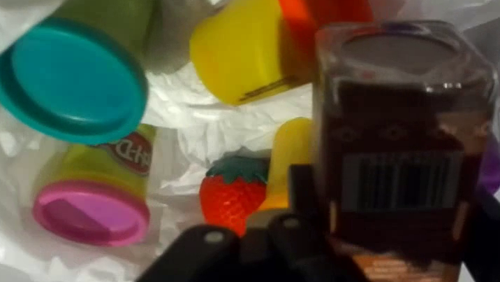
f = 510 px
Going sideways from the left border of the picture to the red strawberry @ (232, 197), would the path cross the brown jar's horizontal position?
No.
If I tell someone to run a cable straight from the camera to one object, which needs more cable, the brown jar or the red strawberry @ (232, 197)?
The red strawberry.
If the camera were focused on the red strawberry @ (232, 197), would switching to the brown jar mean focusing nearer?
Yes.
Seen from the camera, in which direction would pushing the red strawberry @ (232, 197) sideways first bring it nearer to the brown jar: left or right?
Right.
